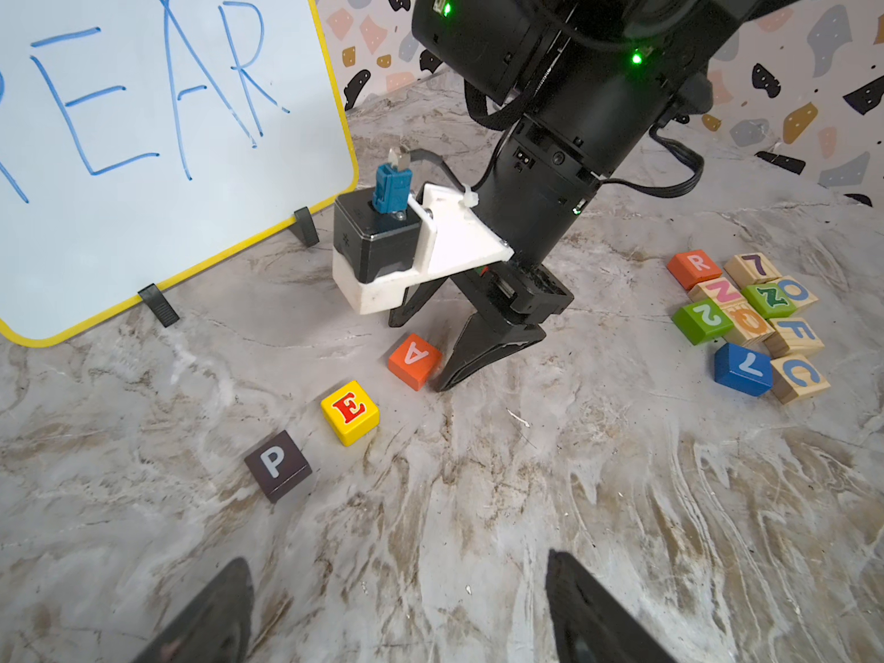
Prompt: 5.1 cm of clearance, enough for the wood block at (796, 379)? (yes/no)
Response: yes

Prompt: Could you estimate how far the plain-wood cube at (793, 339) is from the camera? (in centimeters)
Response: 30.5 cm

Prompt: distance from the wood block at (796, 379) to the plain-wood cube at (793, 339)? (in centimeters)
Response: 4.0 cm

